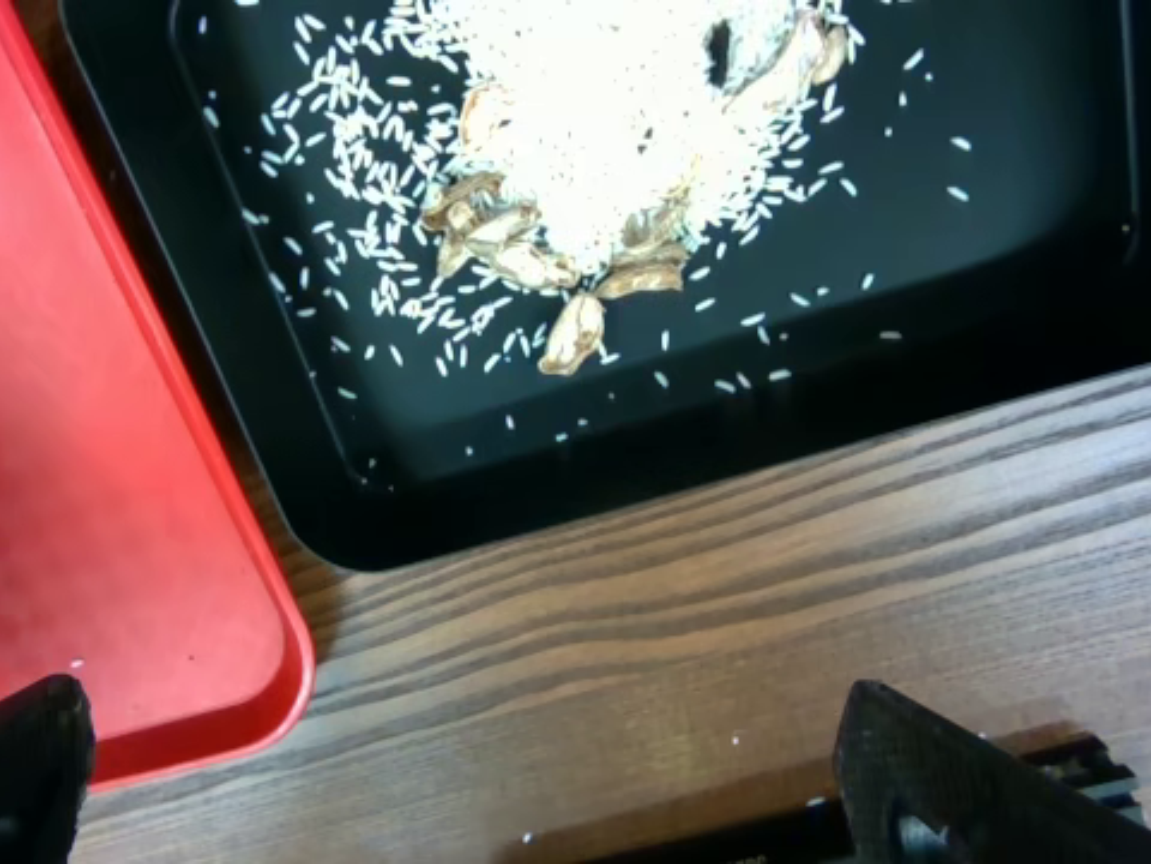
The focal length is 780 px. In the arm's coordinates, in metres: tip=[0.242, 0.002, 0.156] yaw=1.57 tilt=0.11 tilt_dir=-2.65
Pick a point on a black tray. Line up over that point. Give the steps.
Black tray: pixel (1053, 284)
Spot straight below the gripper: (493, 376)
Gap right in the picture ≈ 0.164 m
Gap up in the picture ≈ 0.033 m
Picture right, in the arm's axes = (cos(yaw), sin(yaw)) = (cos(1.57), sin(1.57)) = (0.001, 1.000)
Picture up, in the arm's axes = (-sin(yaw), cos(yaw)) = (-1.000, 0.001)
Move = gap right * picture right + gap up * picture up = 0.164 * (0.001, 1.000) + 0.033 * (-1.000, 0.001) = (-0.033, 0.164) m
New position = tip + move = (0.242, 0.002) + (-0.033, 0.164) = (0.209, 0.166) m
Length of the move = sqrt((-0.033)^2 + 0.164^2) = 0.167 m
Lined up already (within 0.02 m)? 0.167 >= 0.02, so no
